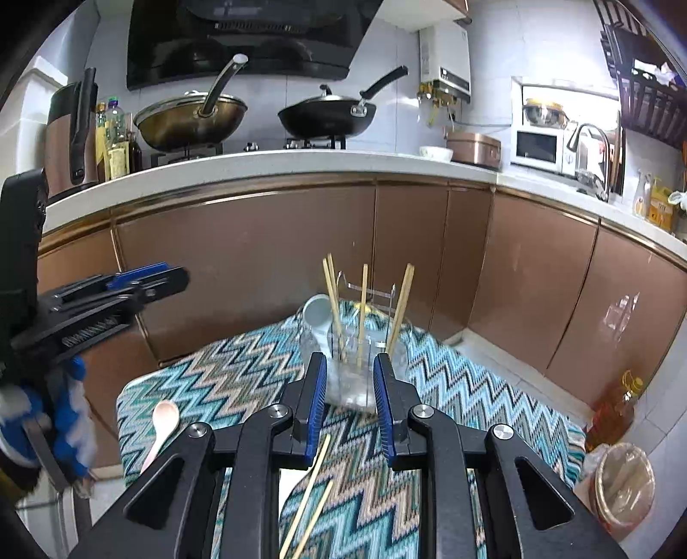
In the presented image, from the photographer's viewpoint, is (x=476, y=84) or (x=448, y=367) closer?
(x=448, y=367)

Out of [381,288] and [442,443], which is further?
[381,288]

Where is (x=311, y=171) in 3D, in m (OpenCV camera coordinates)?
(-0.074, -0.241, 0.483)

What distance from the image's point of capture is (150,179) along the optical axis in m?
0.32

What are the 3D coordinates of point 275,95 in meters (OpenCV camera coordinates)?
(-0.299, -0.791, 0.816)

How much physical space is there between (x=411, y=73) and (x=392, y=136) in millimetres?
437

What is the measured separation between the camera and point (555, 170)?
96.2 cm

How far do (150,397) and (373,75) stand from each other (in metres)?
1.48

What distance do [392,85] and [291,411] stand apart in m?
1.50

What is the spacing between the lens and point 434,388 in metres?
0.39

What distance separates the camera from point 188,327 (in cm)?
47.3

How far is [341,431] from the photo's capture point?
32.0 cm

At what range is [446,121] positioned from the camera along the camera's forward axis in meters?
1.31

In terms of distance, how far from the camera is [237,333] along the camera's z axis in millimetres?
546

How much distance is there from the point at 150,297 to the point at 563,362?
1.18m

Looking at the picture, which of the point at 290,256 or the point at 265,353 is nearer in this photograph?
the point at 265,353

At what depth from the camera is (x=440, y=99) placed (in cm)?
116.8

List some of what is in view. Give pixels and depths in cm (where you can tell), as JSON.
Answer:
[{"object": "clear utensil holder", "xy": [357, 370]}, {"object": "pale spoon", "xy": [160, 427], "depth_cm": 27.2}, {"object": "worktop", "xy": [222, 377], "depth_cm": 39.3}]
